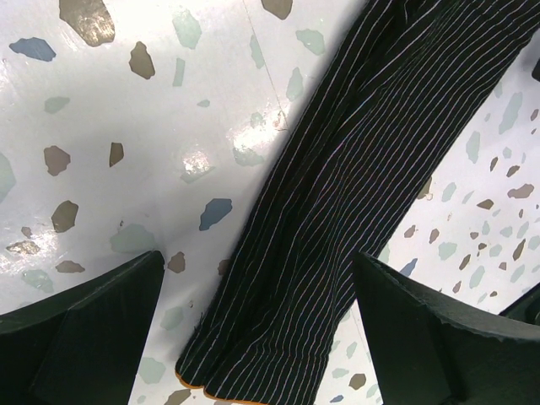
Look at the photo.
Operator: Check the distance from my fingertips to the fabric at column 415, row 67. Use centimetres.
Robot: 12.5
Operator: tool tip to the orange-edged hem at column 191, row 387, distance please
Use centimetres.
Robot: 8.5
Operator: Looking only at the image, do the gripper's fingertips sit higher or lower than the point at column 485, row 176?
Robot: lower
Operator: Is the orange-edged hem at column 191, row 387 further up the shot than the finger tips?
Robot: no
